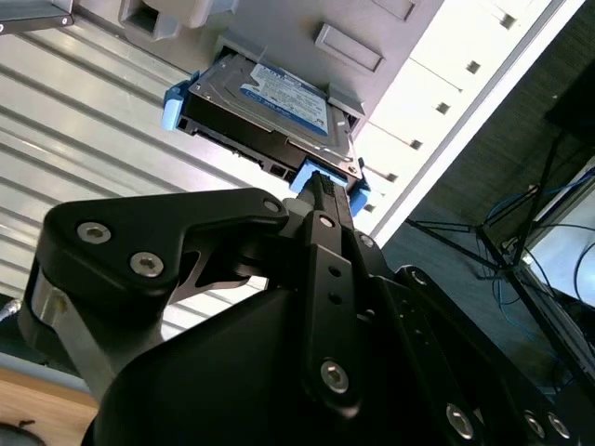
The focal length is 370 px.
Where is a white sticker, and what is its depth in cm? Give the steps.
Pixel: (282, 92)
Opposite edges: (251, 76), (326, 116)
Size in the image = √((326 - 251)² + (116 - 76)²) = 85 px
True size ≈ 5.7 cm
Distance = focal length × true size / size in the image = 370 × 5.7 / 85 = 24.8 cm
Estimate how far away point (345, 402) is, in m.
0.06
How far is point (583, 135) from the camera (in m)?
1.12
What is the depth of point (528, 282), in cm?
99.9
